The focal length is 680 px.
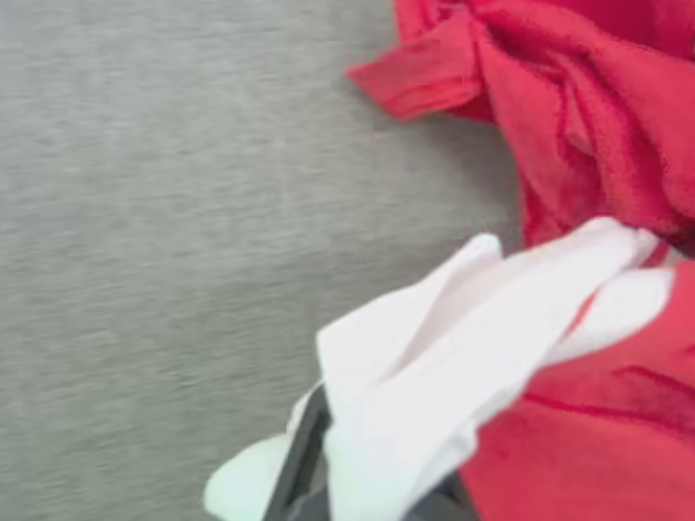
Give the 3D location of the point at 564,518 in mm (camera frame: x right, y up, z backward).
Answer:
(39, -47, -118)

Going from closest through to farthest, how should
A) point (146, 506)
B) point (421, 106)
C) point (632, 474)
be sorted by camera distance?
1. point (632, 474)
2. point (146, 506)
3. point (421, 106)

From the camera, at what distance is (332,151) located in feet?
0.627

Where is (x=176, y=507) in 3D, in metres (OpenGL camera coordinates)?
(-0.040, -0.058, -0.156)

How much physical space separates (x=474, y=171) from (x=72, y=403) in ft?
0.397

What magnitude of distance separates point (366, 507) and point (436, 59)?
4.58 inches

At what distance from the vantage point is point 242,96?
19.7 cm

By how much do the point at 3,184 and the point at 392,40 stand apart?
117mm

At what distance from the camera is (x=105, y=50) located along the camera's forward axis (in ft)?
0.662

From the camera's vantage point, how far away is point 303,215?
184 mm

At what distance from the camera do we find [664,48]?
13.6cm

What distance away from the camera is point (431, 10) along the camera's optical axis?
163mm

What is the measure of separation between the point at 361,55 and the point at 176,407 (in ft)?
0.373

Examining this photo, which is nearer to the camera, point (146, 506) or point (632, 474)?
point (632, 474)

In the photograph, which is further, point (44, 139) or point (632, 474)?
point (44, 139)

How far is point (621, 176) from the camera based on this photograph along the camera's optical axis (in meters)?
0.137

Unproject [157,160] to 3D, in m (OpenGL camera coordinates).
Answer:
(-0.052, 0.027, -0.188)

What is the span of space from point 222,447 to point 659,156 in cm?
11.7

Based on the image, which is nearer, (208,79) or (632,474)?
(632,474)

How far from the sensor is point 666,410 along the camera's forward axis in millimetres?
117

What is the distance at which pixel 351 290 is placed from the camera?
0.176 m

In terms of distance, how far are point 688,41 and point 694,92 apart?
0.013m

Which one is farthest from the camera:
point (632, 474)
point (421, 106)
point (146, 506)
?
point (421, 106)
